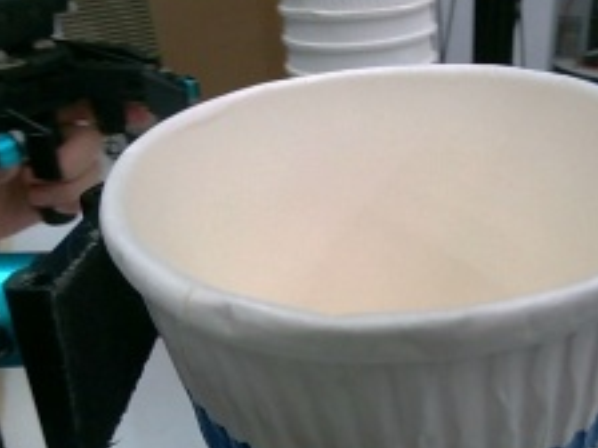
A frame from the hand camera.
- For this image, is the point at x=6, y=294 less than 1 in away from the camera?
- no
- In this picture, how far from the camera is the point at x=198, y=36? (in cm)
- Estimated at 191.7 cm.
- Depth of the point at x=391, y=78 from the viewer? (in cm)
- Around 9.8 cm.
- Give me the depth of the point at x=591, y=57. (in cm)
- Estimated at 278.1 cm.
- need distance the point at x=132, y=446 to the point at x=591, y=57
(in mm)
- Around 3037 mm.
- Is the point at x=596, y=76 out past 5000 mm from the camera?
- no
